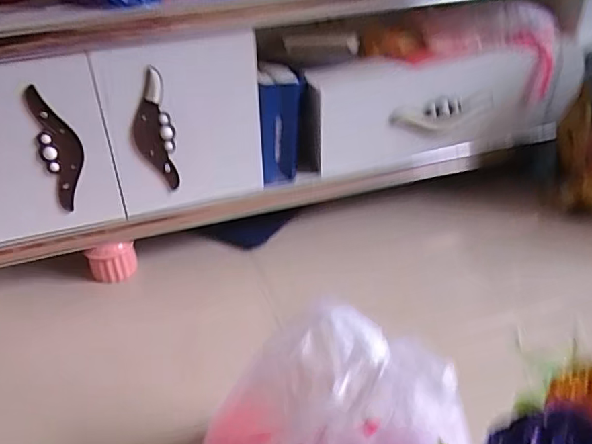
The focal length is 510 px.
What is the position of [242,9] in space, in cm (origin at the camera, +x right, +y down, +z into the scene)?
(-8.4, -32.1, 78.4)

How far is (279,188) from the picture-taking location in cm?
98.7

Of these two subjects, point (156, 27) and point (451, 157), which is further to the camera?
point (451, 157)

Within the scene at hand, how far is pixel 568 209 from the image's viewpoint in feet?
3.541

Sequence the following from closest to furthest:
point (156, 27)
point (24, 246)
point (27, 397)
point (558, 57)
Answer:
point (156, 27)
point (24, 246)
point (27, 397)
point (558, 57)

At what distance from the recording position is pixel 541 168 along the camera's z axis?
1.123 metres

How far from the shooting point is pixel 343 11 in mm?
862

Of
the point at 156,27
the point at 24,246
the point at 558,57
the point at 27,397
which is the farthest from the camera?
the point at 558,57

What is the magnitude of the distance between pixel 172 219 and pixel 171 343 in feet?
0.883

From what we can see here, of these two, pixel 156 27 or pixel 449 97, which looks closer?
pixel 156 27

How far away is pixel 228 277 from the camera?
103.1cm

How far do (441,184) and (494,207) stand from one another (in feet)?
0.436

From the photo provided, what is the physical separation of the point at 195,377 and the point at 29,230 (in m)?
0.432

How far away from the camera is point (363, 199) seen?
1.068 metres

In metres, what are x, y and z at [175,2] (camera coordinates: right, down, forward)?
(-0.182, -0.326, 0.764)

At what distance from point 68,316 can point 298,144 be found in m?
0.565

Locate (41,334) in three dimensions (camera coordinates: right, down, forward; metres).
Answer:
(-0.504, 0.223, 0.958)

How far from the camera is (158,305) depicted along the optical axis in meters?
1.012

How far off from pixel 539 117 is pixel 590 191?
183 mm

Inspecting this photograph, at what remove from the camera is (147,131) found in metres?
0.833

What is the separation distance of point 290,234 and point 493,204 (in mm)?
447

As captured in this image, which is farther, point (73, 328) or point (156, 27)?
point (73, 328)

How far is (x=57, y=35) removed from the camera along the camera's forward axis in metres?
0.715
